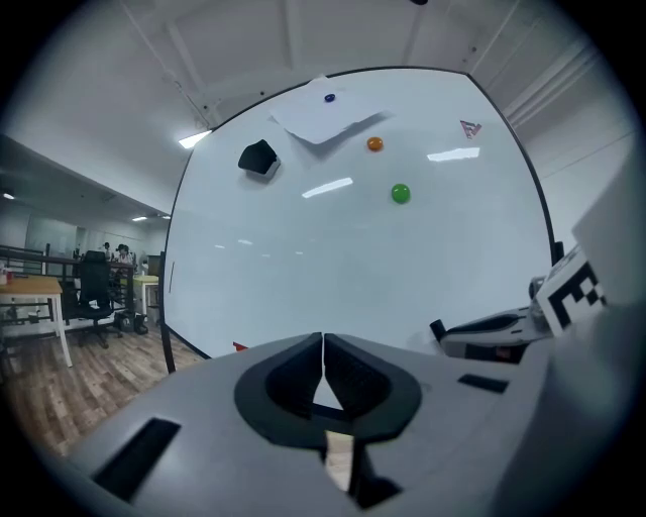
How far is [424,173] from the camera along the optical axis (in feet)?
0.72

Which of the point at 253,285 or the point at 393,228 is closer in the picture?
the point at 393,228

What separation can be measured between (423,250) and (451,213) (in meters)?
0.08

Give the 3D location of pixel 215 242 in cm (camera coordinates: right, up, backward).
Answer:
(-29.1, 4.4, -36.2)

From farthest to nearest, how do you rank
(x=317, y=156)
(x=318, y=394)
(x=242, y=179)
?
(x=242, y=179)
(x=317, y=156)
(x=318, y=394)

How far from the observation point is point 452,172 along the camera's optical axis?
202mm

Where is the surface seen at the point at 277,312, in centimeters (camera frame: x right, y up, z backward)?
(-8.9, -10.4, -27.9)

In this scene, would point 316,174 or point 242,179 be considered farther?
point 242,179

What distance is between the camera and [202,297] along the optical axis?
0.36m

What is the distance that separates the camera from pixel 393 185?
23.5cm

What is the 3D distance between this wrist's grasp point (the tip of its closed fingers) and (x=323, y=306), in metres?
0.14

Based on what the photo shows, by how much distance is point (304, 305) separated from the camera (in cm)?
26.3

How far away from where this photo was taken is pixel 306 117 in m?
0.31

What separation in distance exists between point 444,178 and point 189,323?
2.494 ft

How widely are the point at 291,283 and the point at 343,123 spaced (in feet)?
1.14

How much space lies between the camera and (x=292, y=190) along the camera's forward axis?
29.8 cm

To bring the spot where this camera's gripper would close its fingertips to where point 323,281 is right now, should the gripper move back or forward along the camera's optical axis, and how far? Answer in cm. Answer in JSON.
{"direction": "forward", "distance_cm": 14.7}

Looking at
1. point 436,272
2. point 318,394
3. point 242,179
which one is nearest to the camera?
point 436,272

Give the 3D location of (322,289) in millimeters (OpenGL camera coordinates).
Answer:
(-1, -52, -256)

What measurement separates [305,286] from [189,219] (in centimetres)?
51.7

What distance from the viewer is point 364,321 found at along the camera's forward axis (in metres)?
0.23

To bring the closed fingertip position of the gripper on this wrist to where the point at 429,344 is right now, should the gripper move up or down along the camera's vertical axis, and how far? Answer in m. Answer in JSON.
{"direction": "down", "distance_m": 0.080}

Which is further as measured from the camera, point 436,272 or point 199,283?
point 199,283

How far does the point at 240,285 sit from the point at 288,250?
0.470ft

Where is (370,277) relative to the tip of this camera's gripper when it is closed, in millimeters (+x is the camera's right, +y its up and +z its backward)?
(67, 25, -123)

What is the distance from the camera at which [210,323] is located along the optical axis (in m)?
0.34

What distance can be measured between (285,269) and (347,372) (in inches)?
8.99
